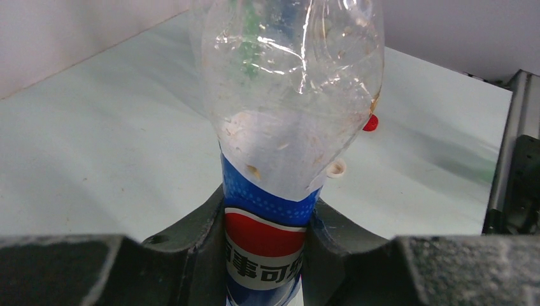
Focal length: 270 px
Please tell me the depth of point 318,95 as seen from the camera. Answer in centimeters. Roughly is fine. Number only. 7
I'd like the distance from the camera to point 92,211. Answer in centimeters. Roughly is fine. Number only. 33
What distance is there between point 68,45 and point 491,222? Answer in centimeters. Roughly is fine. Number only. 74
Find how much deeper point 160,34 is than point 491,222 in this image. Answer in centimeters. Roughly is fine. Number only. 26
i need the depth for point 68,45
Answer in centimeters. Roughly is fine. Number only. 51
